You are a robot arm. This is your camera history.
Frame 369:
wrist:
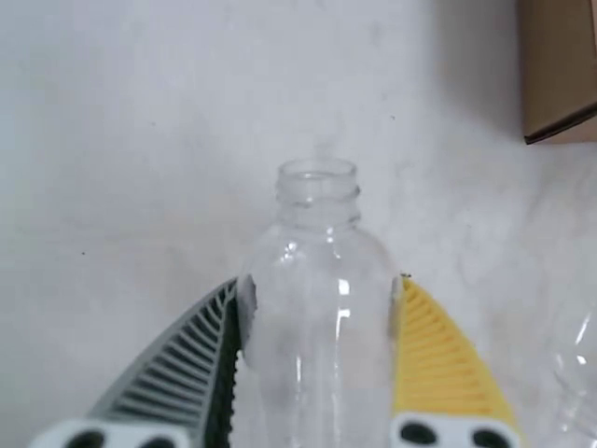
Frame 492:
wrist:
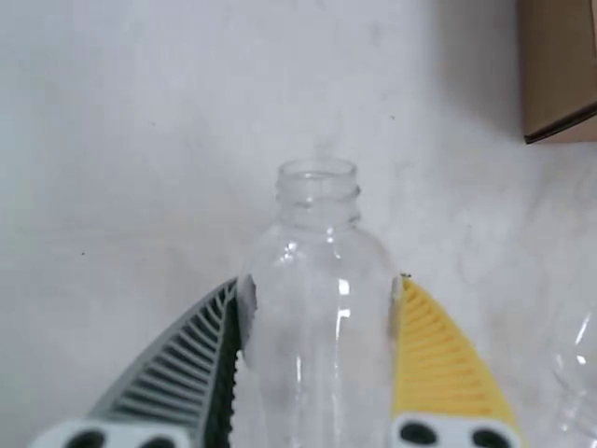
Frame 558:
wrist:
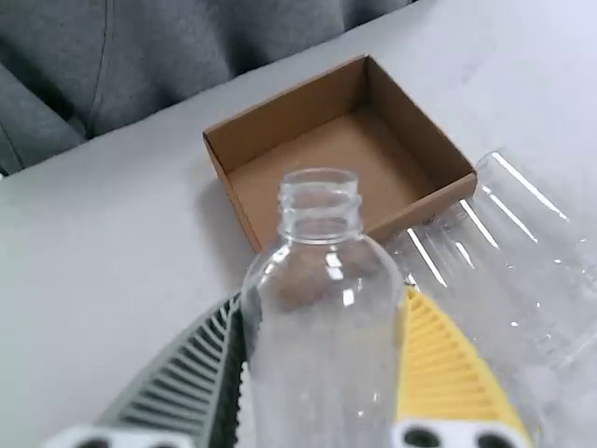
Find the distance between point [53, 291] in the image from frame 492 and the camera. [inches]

7.7 inches

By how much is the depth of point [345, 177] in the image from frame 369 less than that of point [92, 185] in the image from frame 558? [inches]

9.7 inches

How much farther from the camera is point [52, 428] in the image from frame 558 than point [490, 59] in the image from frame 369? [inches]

4.9 inches

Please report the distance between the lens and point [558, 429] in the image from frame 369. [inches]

6.5 inches

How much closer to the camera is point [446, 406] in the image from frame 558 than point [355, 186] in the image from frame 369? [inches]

3.9 inches

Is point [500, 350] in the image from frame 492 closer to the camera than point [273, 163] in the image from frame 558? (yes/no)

yes

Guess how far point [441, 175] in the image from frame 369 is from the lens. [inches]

7.0 inches

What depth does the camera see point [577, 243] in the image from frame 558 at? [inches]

11.6 inches

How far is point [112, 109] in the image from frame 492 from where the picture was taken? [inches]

7.7 inches

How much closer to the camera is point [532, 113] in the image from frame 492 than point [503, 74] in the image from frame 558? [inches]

8.7 inches

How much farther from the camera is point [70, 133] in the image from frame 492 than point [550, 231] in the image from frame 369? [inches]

1.1 inches

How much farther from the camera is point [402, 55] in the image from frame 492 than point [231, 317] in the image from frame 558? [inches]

2.8 inches

